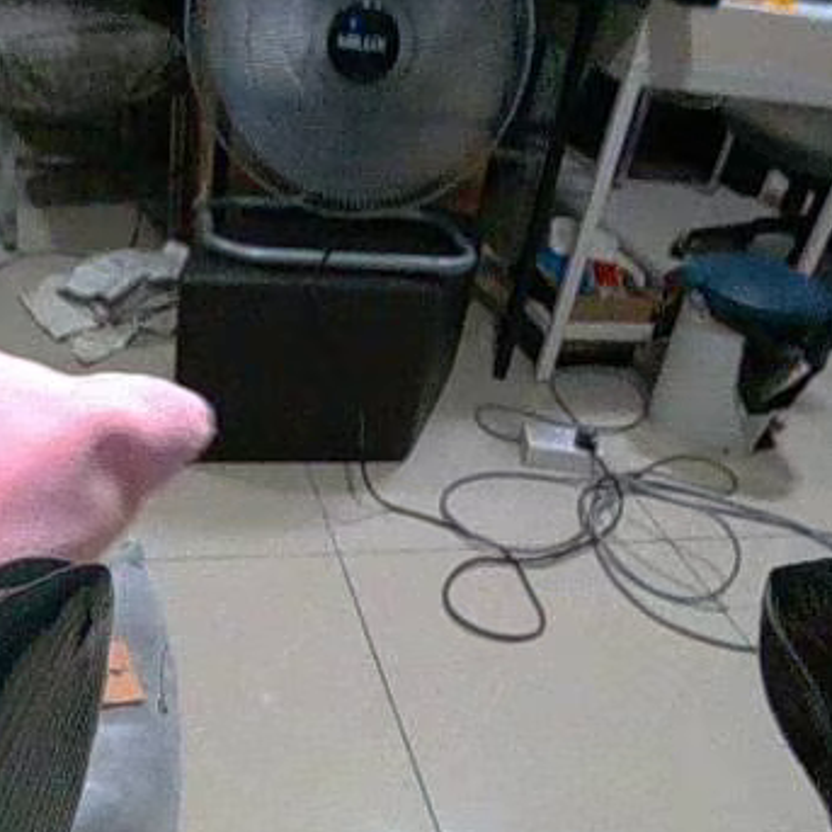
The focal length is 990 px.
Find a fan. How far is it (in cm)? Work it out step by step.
Pixel: (357, 59)
Endpoints: (195, 80), (525, 80)
Span in the image = 525 - 195 = 330 px
Real span ~ 44.4 cm
Depth = focal length * real span / span in the image = 990 * 44.4 / 330 = 133.2 cm
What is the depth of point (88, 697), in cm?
10.2
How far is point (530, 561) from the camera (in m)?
1.428
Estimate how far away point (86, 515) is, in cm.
21.6
